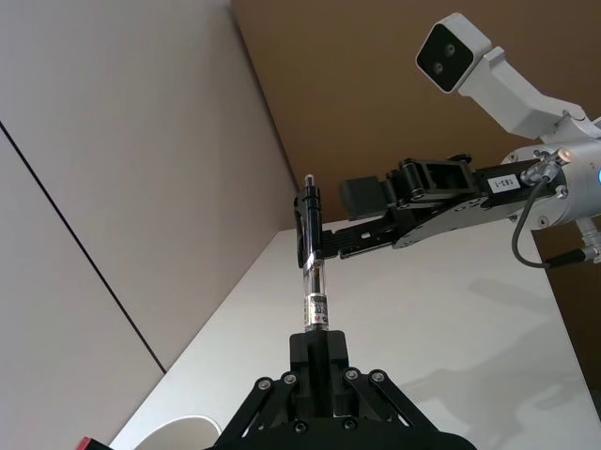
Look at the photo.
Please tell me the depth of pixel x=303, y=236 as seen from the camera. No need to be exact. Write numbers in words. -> Twenty centimetres.
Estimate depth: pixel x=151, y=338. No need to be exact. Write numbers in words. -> Fifty-four centimetres.
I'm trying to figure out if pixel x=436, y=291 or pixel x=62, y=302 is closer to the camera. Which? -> Pixel x=62, y=302.
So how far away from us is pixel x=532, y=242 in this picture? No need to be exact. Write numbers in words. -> Fifty-six centimetres.
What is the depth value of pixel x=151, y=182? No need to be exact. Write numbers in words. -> Fifty-eight centimetres.
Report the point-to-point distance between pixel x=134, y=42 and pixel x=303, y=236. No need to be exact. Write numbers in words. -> Fifty-five centimetres.
